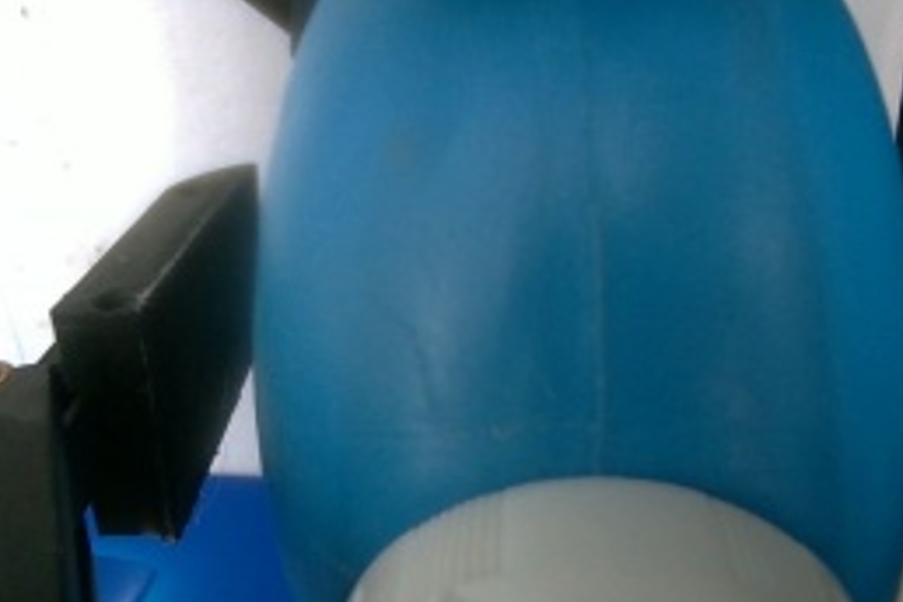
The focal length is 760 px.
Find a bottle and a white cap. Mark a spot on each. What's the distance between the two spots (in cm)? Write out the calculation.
Bottle: pixel (582, 176), depth ~ 6.1 cm
White cap: pixel (589, 551), depth ~ 5.4 cm
Gap across the image ~ 2.7 cm
Depth gap = 6.1 - 5.4 = 0.7 cm
Total distance = sqrt(gap across the image**2 + depth gap**2) = sqrt(2.7**2 + 0.7**2) = 2.8 cm
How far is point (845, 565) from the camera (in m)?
0.061
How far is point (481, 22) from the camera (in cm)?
6.5
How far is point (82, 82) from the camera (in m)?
0.243
